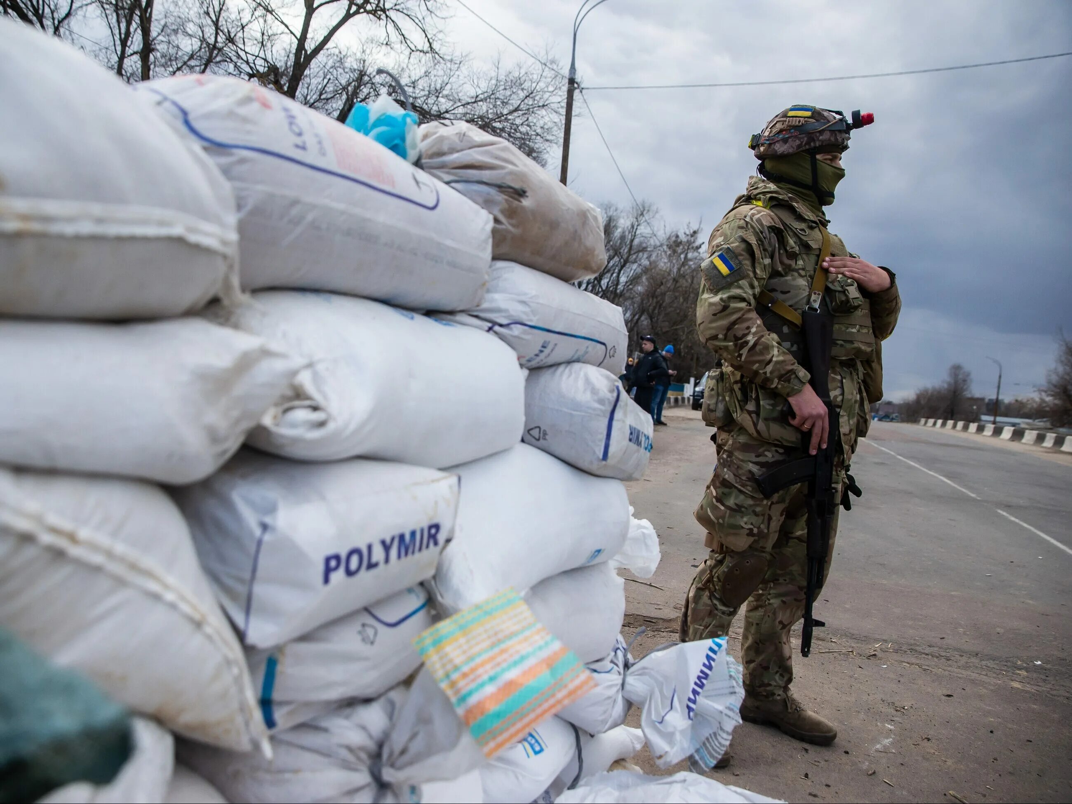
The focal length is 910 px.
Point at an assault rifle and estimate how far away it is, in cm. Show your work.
Pixel: (815, 464)
Edges: (808, 654), (815, 304)
Size in the image = √((815 - 808)² + (654 - 304)²) = 350 px
Real size ≈ 94.5 cm
Depth = focal length · real size / size in the image = 910 · 94.5 / 350 = 245.7 cm
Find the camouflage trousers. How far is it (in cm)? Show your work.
Pixel: (753, 561)
Edges: (742, 430), (757, 696)
Size in the image = √((757 - 742)² + (696 - 430)²) = 266 px
Real size ≈ 73.0 cm
Depth = focal length · real size / size in the image = 910 · 73.0 / 266 = 249.7 cm
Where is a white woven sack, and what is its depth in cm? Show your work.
Pixel: (329, 201)
Edges: (139, 85), (480, 294)
Size in the image = √((480 - 139)² + (294 - 85)²) = 400 px
Real size ≈ 67.1 cm
Depth = focal length · real size / size in the image = 910 · 67.1 / 400 = 152.7 cm
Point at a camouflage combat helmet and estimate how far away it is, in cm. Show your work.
Pixel: (806, 131)
Edges: (748, 142), (874, 119)
Size in the image = √((874 - 748)² + (142 - 119)²) = 128 px
Real size ≈ 36.0 cm
Depth = focal length · real size / size in the image = 910 · 36.0 / 128 = 255.9 cm
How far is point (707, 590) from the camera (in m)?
2.523
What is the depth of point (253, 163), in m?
1.411
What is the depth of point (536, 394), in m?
2.090
